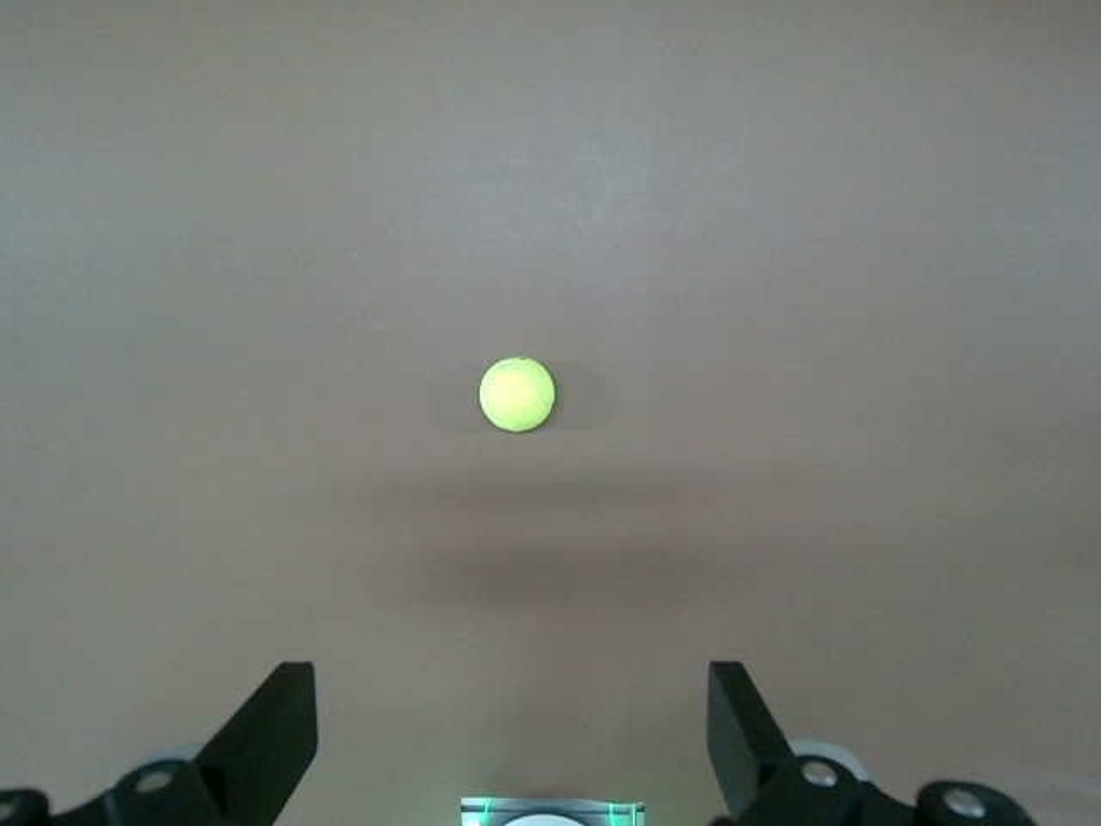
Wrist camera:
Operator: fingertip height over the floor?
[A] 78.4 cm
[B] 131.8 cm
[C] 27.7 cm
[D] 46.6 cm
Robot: [D]
